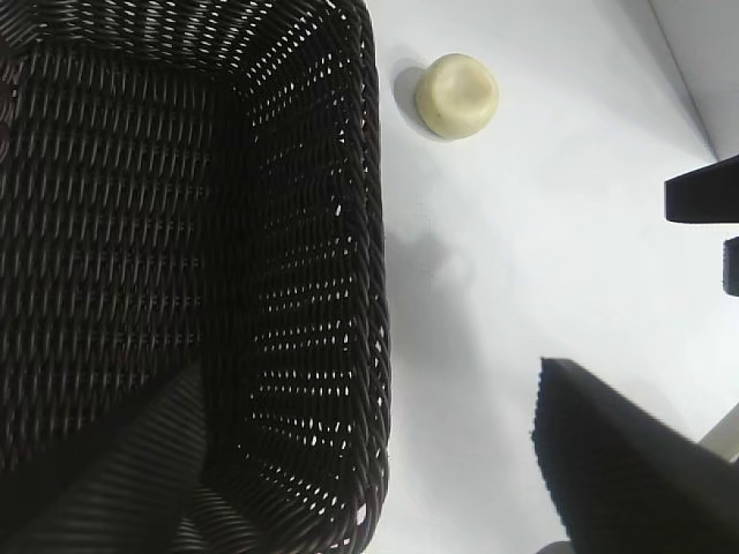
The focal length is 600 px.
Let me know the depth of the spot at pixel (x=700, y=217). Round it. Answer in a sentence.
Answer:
The image puts the spot at pixel (x=700, y=217) at a depth of 34 cm.
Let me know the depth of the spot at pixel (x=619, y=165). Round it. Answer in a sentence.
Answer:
The image puts the spot at pixel (x=619, y=165) at a depth of 71 cm.
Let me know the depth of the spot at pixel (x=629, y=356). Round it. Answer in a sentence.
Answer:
The image puts the spot at pixel (x=629, y=356) at a depth of 63 cm.
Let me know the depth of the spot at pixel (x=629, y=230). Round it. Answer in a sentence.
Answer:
The image puts the spot at pixel (x=629, y=230) at a depth of 68 cm.
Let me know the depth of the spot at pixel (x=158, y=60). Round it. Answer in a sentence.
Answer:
The image puts the spot at pixel (x=158, y=60) at a depth of 41 cm.
